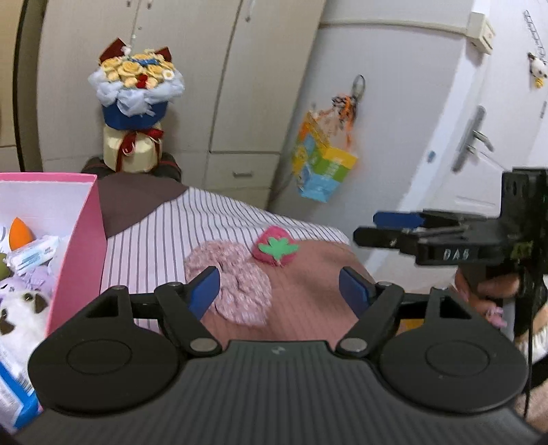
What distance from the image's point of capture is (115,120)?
0.529 metres

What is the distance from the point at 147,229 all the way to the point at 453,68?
0.719m

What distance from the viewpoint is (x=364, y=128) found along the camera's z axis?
0.722 meters

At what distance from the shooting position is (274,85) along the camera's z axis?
93.3 cm

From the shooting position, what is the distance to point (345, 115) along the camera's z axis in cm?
73.4

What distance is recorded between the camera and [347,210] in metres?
0.797

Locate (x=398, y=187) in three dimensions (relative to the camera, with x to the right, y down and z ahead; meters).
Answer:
(0.322, -0.064, 0.623)

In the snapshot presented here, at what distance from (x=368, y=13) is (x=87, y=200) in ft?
3.129

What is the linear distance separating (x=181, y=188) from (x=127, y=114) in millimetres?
266

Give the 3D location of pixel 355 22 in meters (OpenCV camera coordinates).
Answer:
(0.285, -0.690, 0.709)

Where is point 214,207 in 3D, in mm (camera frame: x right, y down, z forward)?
(-120, -9, 486)

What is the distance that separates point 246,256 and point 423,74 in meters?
0.622

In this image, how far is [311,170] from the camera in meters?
0.760

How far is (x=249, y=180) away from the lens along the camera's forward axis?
1170 millimetres

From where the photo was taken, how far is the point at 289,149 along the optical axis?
1128mm

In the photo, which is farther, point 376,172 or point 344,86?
point 344,86

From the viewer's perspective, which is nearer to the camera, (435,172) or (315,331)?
(315,331)

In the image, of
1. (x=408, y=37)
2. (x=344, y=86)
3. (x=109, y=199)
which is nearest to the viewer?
(x=109, y=199)

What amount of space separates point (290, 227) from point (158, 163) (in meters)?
0.525

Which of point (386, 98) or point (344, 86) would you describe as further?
point (344, 86)

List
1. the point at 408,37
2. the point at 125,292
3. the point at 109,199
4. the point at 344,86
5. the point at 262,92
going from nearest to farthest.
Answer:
the point at 125,292 < the point at 109,199 < the point at 408,37 < the point at 344,86 < the point at 262,92

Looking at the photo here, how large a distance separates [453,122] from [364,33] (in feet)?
1.459

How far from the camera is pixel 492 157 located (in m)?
0.667
